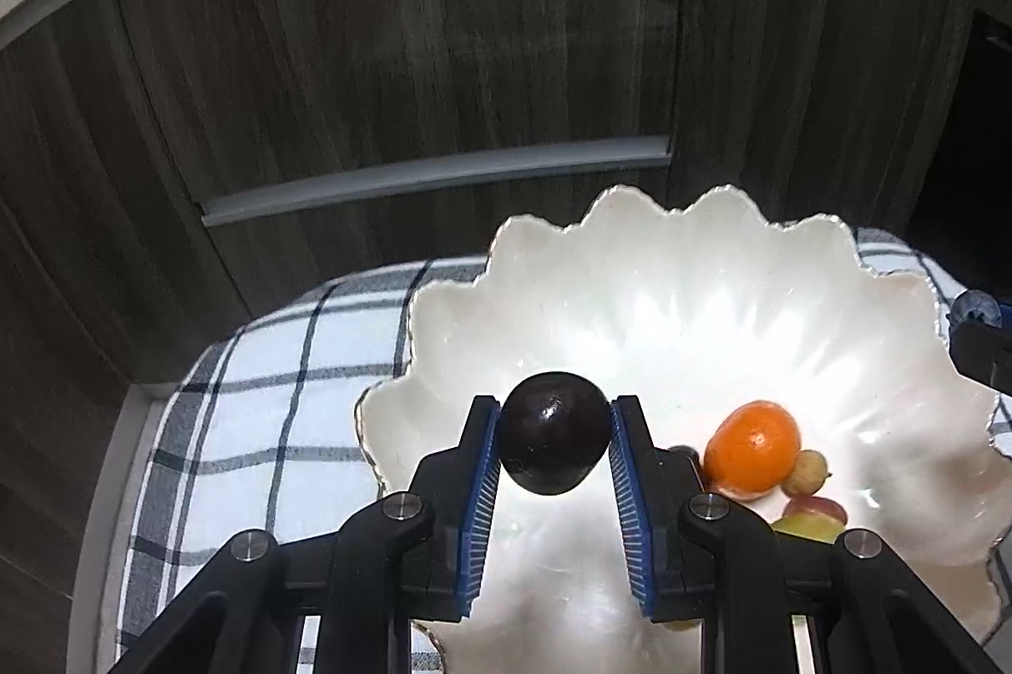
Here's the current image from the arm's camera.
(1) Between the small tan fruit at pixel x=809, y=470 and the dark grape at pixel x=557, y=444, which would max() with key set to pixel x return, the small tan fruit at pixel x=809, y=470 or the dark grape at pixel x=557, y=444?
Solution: The small tan fruit.
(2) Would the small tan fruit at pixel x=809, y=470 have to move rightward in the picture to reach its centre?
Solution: No.
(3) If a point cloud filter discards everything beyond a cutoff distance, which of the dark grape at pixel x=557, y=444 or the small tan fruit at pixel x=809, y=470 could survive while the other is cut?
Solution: The dark grape.
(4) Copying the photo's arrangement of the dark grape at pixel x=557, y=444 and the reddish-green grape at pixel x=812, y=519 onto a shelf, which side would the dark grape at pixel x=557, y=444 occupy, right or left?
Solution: Left.
